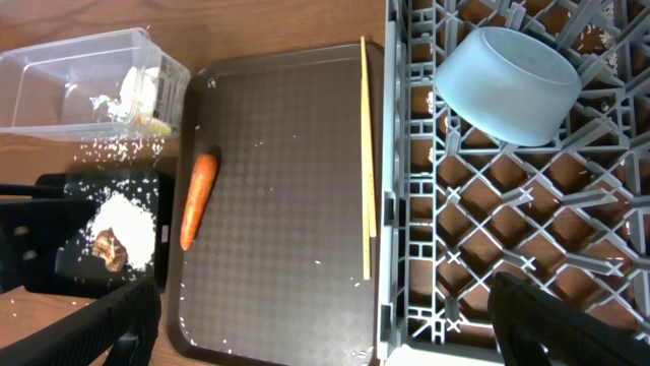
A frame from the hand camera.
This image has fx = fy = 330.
(1) The white bowl at x=506, y=81 narrower than 5 centimeters? Reply YES or NO.
Solution: NO.
(2) Thinking about the white bowl at x=506, y=81, would the brown tray at x=271, y=298 need to go farther away from the camera or closer to the camera to end up in the same spot?
Solution: Closer.
(3) The white bowl at x=506, y=81 stays put; to reach it, must the orange carrot at x=204, y=173 move farther from the camera or closer to it?
Solution: Closer.
(4) In the wrist camera image, does the white bowl at x=506, y=81 need to be moved right or left to be at the orange carrot at x=204, y=173?
Solution: Left.
(5) Which way across the photo must the white bowl at x=506, y=81 be dragged so that it reaches the brown tray at x=271, y=298? Answer right or left.
Solution: Left.
